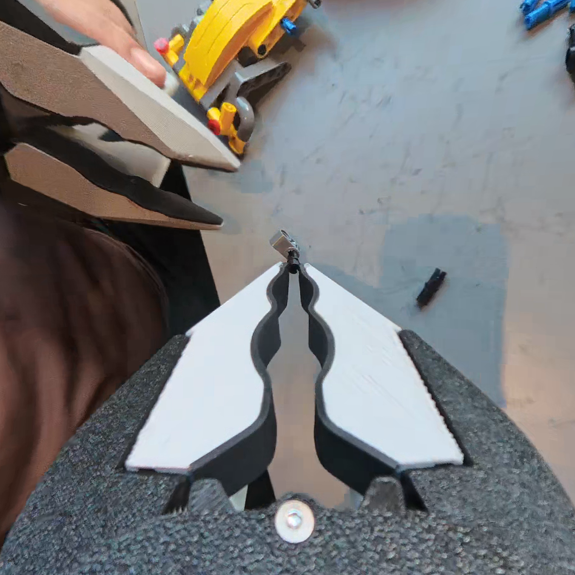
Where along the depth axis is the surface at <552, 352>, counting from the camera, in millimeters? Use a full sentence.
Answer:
The surface at <552, 352> appears at a camera distance of 123mm.
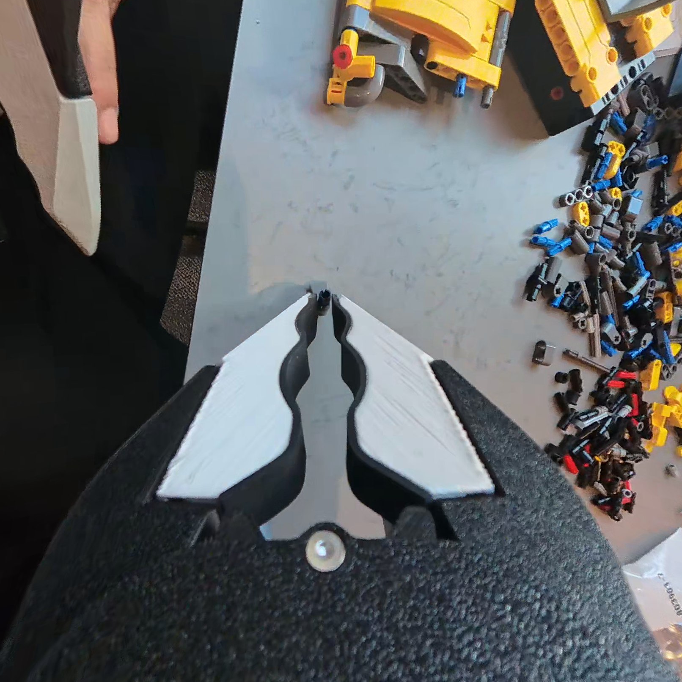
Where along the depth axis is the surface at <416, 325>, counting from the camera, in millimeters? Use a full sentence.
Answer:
The surface at <416, 325> appears at a camera distance of 187mm.
